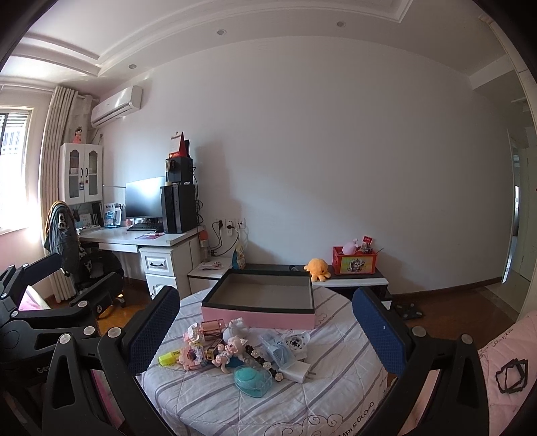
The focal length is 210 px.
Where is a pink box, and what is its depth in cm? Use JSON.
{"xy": [269, 298], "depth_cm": 58.9}
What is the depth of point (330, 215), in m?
1.584
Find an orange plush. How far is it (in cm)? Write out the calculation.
Pixel: (315, 267)
Edges: (311, 259), (324, 280)
Size in the image = √((324 - 311)² + (280 - 259)²) = 25 px
Physical size ≈ 17.4 cm
Depth = focal length · physical size / size in the image = 210 · 17.4 / 25 = 146.2 cm
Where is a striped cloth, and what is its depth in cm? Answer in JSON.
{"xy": [344, 388], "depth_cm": 25.4}
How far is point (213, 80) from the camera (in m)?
1.524
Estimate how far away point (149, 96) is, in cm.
163.5
